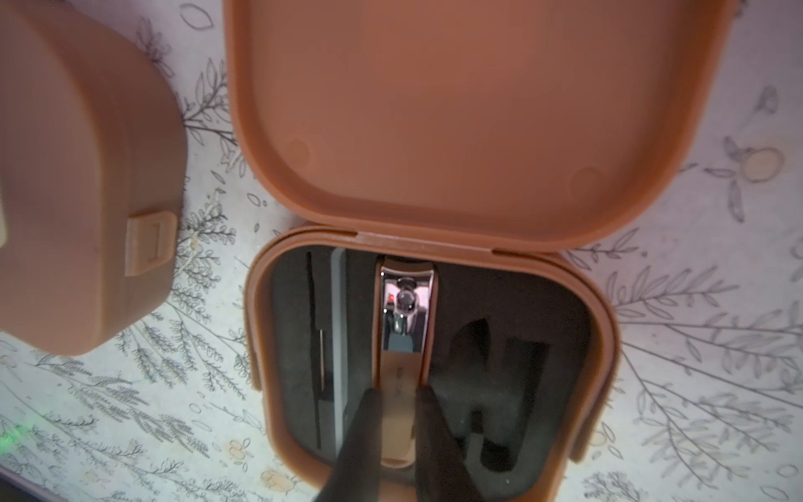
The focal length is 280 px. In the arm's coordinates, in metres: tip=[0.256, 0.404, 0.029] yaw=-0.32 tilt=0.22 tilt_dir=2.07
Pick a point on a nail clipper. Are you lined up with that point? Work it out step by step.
Nail clipper: at (404, 330)
Where the gripper would land: (399, 404)
Gap right in the image ≈ 0.001 m
Gap up in the image ≈ 0.028 m
Image right, in the arm's axes = (cos(yaw), sin(yaw)) = (cos(-0.32), sin(-0.32)) = (0.949, -0.315)
Image up, in the arm's axes = (-sin(yaw), cos(yaw)) = (0.315, 0.949)
Move = gap right × image right + gap up × image up = 0.001 × (0.949, -0.315) + 0.028 × (0.315, 0.949) = (0.010, 0.026) m
Goal = tip + move = (0.256, 0.404) + (0.010, 0.026) = (0.266, 0.430) m
Distance to move = √(0.010² + 0.026²) = 0.028 m
Lined up (within 0.02 m)? 0.028 ≥ 0.02, so no
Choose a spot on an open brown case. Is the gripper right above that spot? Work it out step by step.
Open brown case: at (604, 330)
Where the gripper would land: (399, 404)
Gap right in the image ≈ 0.053 m
Gap up in the image ≈ 0.037 m
Image right, in the arm's axes = (cos(yaw), sin(yaw)) = (cos(-0.32), sin(-0.32)) = (0.949, -0.315)
Image up, in the arm's axes = (-sin(yaw), cos(yaw)) = (0.315, 0.949)
Move = gap right × image right + gap up × image up = 0.053 × (0.949, -0.315) + 0.037 × (0.315, 0.949) = (0.062, 0.018) m
Goal = tip + move = (0.256, 0.404) + (0.062, 0.018) = (0.318, 0.422) m
Distance to move = √(0.062² + 0.018²) = 0.065 m
Lined up (within 0.02 m)? 0.065 ≥ 0.02, so no
